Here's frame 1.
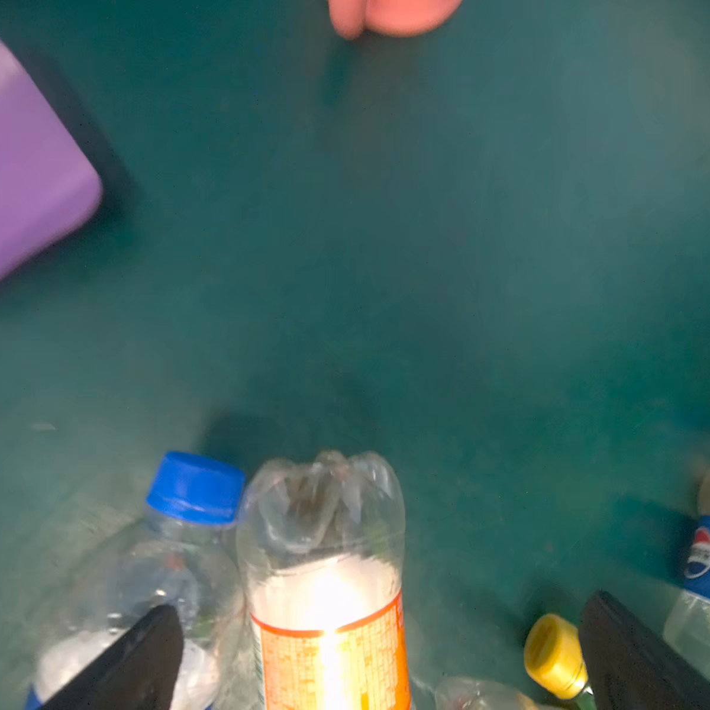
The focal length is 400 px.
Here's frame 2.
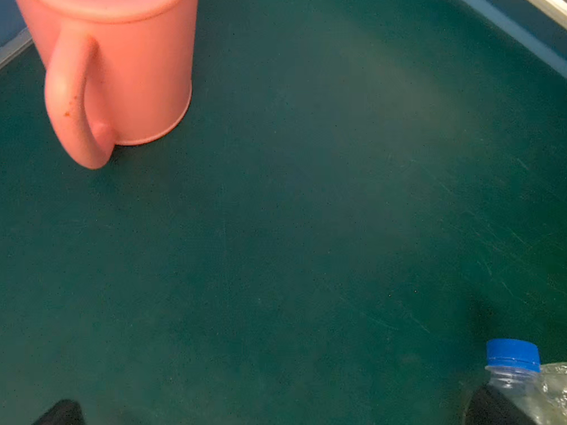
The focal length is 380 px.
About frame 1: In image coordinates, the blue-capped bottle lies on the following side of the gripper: left.
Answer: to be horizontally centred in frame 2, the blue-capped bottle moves left.
